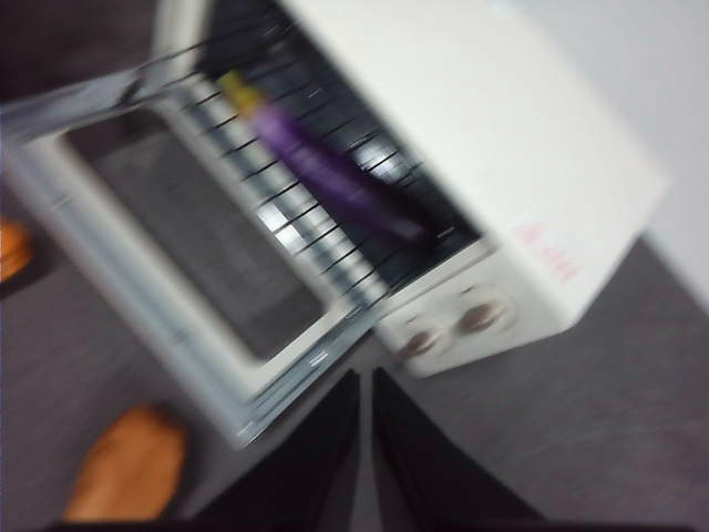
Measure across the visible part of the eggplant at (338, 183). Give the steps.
Real size ≈ 20.5 cm
Opposite edges: (235, 107), (422, 245)
Size in pixels = sqrt((422 - 235)^2 + (245 - 107)^2) = 232 px
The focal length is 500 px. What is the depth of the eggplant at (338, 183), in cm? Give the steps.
Distance from the camera = focal length * real size / size in pixels = 500 * 20.5 / 232 = 44.2 cm
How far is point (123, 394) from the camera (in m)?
0.360
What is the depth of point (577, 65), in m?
0.654
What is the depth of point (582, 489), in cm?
51.0
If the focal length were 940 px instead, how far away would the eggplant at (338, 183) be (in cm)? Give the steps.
Distance from the camera = focal length * real size / size in pixels = 940 * 20.5 / 232 = 83.1 cm
